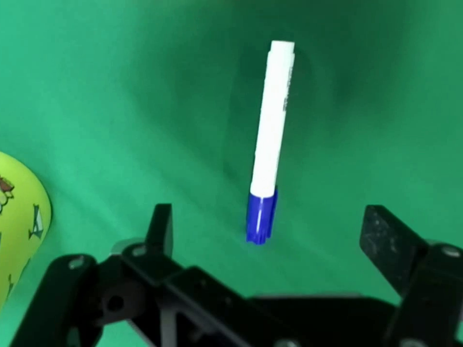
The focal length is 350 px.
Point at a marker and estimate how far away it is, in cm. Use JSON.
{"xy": [279, 63], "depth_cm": 19.8}
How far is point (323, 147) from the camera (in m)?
0.235
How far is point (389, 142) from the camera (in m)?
0.238
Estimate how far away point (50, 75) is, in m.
0.204
